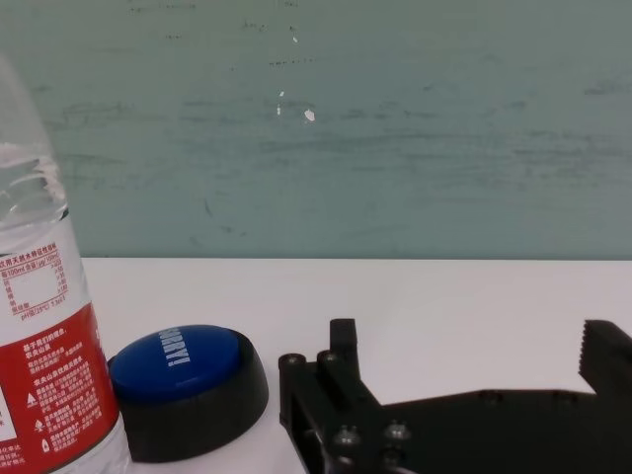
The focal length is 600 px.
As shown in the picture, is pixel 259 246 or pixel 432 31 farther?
pixel 259 246

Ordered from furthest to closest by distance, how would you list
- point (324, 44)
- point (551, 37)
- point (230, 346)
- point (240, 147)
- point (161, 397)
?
point (240, 147) → point (324, 44) → point (551, 37) → point (230, 346) → point (161, 397)

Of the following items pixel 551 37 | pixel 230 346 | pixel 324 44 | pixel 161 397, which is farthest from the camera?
pixel 324 44

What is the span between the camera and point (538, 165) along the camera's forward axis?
0.450 meters

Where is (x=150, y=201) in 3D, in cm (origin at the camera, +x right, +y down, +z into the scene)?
(-16.0, -4.0, 55.1)

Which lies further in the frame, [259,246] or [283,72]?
[259,246]

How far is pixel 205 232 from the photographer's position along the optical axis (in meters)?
0.547

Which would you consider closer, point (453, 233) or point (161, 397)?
point (161, 397)

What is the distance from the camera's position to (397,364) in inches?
13.56

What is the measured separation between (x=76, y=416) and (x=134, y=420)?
0.051 metres

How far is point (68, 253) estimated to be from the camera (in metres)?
0.224

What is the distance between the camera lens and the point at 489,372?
1.077 feet

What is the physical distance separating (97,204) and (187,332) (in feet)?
0.987

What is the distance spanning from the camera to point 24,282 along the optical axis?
0.679 feet

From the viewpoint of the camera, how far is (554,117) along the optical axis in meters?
0.435

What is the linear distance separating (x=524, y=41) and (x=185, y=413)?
1.094 ft

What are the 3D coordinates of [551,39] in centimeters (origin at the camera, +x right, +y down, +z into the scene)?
(15.7, -14.2, 41.7)

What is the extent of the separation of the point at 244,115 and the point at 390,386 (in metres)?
0.272

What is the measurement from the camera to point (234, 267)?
521 millimetres

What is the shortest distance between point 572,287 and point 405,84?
191 mm

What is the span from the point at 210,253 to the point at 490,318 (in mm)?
272

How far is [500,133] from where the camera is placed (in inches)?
17.65

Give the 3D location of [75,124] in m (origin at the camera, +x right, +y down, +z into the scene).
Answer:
(-0.225, -0.108, 0.544)
